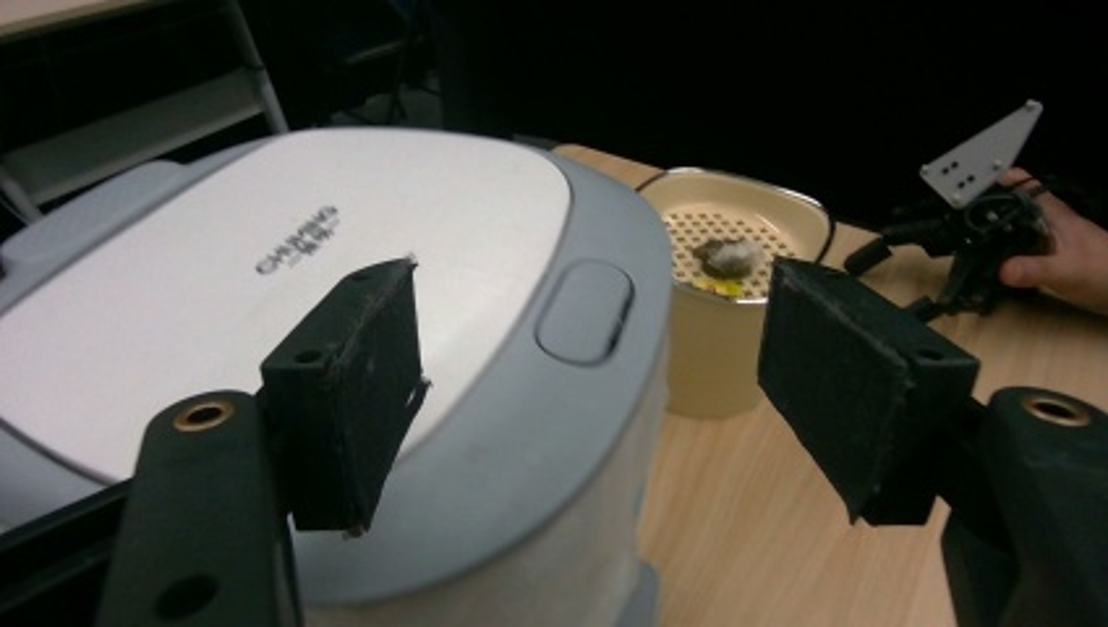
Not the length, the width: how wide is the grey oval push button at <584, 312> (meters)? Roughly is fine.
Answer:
Something like 0.02 m.
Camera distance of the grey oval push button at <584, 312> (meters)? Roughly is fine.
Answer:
Maybe 0.16 m.
